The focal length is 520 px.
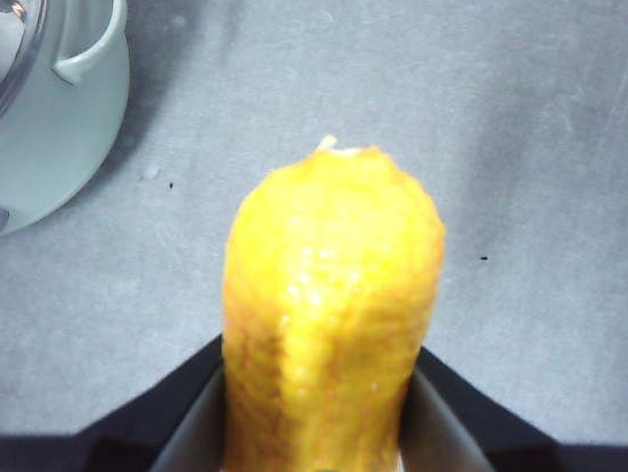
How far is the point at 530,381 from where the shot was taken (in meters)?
0.385

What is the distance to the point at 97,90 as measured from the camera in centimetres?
34.5

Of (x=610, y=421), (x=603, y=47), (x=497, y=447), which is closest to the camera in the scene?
(x=497, y=447)

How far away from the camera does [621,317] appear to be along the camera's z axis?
0.388m

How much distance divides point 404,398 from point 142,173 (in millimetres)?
354

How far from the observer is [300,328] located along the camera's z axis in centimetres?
8.5

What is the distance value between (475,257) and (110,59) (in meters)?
0.296

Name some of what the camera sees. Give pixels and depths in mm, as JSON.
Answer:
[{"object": "pot", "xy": [59, 141], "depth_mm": 331}, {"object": "yellow corn", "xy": [334, 280], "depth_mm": 85}]

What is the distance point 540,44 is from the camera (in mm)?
416

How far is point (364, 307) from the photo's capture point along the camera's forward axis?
0.086 m

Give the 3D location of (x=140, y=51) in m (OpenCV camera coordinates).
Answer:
(-0.140, -0.150, 0.426)

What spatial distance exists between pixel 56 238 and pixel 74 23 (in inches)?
6.88

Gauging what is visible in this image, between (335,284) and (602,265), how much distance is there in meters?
0.376

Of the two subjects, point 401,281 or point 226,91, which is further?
point 226,91

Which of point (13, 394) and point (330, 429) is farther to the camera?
point (13, 394)

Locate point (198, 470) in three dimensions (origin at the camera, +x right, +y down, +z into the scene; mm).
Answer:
(-21, 43, 95)

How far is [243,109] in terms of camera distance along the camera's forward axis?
0.418 m

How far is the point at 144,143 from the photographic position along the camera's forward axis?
41.7cm
